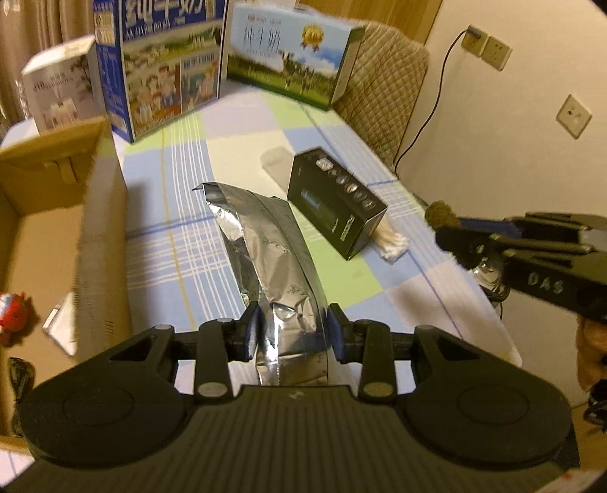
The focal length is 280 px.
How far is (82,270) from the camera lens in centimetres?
15.5

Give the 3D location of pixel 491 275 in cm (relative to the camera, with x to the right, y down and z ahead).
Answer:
(51.3, 9.4, 61.5)

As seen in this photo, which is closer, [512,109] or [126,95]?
[126,95]

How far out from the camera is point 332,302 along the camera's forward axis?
32.0 centimetres

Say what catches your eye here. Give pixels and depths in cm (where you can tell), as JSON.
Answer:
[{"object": "silver foil pouch", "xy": [266, 243], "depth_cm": 14.3}, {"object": "open cardboard box", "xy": [49, 212]}]

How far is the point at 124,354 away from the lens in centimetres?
7.3

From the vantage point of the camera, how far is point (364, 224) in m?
0.301

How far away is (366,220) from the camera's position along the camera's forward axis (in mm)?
298

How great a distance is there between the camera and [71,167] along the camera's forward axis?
27.2cm

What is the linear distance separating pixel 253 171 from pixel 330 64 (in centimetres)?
29.2

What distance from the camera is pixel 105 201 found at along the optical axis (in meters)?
0.237

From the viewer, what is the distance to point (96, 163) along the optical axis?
211 millimetres

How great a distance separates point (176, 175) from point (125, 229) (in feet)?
0.396

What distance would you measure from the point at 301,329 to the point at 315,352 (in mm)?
13

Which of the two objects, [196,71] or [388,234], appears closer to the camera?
[388,234]

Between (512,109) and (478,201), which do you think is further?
(478,201)

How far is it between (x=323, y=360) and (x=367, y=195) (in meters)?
0.236

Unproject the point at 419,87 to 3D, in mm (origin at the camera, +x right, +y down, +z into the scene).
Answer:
(429, -535, 821)
